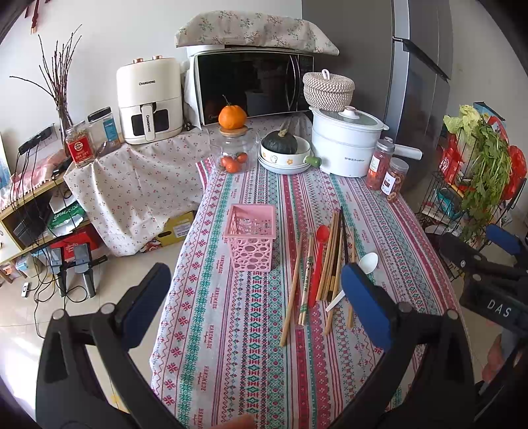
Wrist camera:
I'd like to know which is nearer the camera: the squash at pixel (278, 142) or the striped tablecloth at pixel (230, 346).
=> the striped tablecloth
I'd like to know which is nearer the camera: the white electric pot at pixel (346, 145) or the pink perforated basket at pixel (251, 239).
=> the pink perforated basket
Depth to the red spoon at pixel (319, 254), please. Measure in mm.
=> approx. 370 millimeters
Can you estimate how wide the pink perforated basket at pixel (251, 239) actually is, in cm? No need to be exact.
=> approx. 7 centimeters
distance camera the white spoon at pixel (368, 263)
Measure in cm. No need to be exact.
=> approx. 34 centimeters
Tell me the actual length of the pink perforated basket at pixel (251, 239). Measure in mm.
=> approx. 117 millimeters
